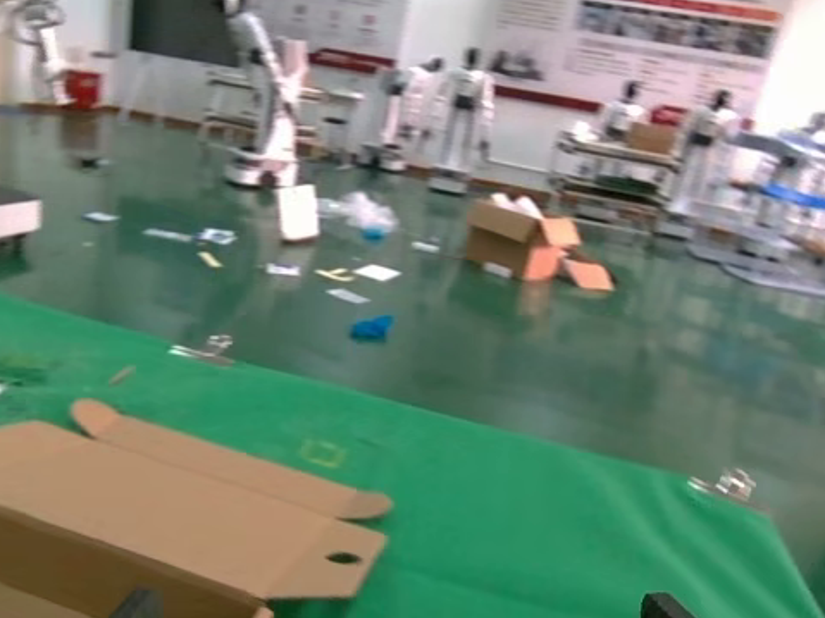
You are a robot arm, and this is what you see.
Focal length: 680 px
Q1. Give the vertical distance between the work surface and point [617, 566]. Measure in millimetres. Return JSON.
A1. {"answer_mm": 0}

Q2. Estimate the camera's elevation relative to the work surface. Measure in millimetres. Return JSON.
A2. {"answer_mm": 327}

